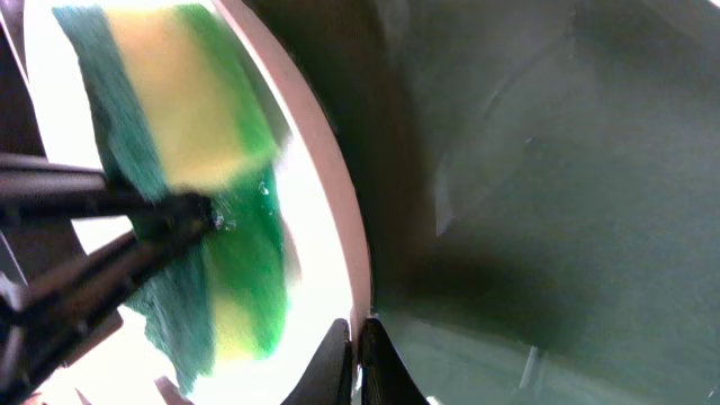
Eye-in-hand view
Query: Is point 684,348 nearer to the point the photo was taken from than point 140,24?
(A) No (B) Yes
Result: B
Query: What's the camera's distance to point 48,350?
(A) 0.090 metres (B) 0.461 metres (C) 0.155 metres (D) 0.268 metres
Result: A
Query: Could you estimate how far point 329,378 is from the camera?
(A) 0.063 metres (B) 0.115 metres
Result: A
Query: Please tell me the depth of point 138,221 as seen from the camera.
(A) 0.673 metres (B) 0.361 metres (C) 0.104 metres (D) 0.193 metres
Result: C
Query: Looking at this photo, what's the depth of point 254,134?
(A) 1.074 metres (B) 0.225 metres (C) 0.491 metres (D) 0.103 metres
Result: D
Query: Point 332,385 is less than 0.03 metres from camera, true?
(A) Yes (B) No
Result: B
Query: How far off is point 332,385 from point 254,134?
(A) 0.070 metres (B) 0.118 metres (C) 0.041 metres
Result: A
